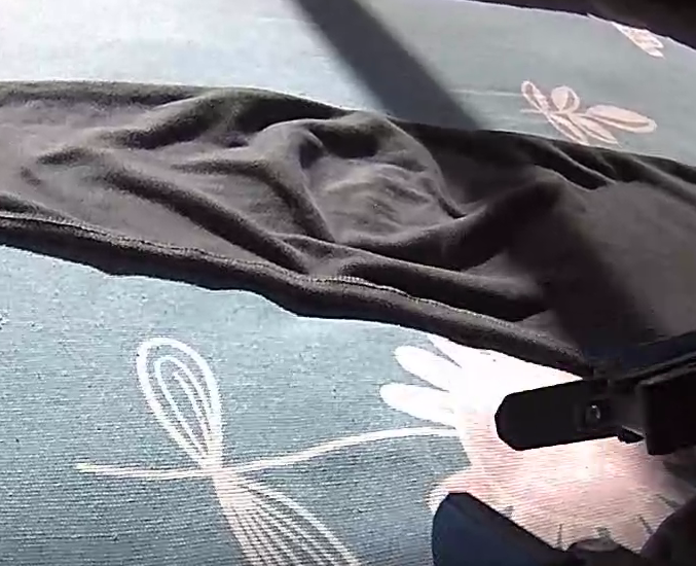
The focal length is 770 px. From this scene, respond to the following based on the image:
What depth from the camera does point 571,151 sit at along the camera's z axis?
1.545 ft

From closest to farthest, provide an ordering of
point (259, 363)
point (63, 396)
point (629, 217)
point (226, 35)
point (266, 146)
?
1. point (63, 396)
2. point (259, 363)
3. point (266, 146)
4. point (629, 217)
5. point (226, 35)

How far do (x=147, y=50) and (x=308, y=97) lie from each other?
0.104 m

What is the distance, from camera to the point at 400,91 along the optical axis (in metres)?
0.491

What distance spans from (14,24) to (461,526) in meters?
0.450

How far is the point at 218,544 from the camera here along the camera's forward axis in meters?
0.225

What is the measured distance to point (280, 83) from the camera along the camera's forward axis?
458mm

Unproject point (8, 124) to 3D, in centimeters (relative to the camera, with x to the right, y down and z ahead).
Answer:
(-17.1, -8.4, 35.9)

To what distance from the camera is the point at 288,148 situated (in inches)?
14.99

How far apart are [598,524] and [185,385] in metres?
0.163

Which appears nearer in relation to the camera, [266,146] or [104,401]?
[104,401]

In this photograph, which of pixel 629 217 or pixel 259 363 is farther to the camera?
pixel 629 217

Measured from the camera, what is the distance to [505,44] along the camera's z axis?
23.44 inches

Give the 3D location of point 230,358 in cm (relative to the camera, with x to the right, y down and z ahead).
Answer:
(-4.3, 2.8, 28.2)

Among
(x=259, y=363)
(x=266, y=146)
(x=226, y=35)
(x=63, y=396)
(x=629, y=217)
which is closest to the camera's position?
(x=63, y=396)

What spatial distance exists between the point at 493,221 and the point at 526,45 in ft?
0.915

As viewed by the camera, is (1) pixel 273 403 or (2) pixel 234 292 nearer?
(1) pixel 273 403

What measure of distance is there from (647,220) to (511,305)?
0.489 ft

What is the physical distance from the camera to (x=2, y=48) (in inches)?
16.48

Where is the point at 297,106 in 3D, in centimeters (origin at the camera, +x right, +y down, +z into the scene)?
(-2.6, -9.8, 41.9)

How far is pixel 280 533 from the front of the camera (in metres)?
0.233

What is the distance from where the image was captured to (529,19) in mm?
662

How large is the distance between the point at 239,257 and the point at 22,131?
5.49 inches
